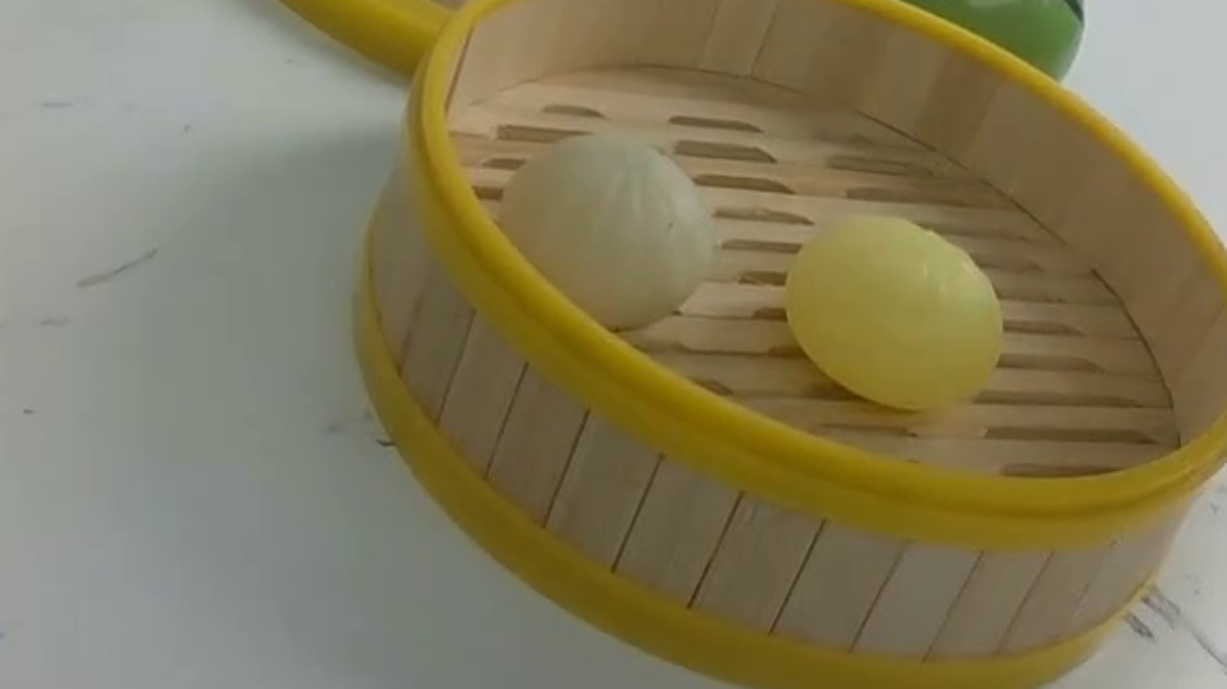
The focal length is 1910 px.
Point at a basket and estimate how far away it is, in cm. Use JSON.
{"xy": [870, 554], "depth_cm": 39.7}
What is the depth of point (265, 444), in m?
0.433
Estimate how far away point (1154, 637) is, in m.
0.486
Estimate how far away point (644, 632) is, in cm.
41.7
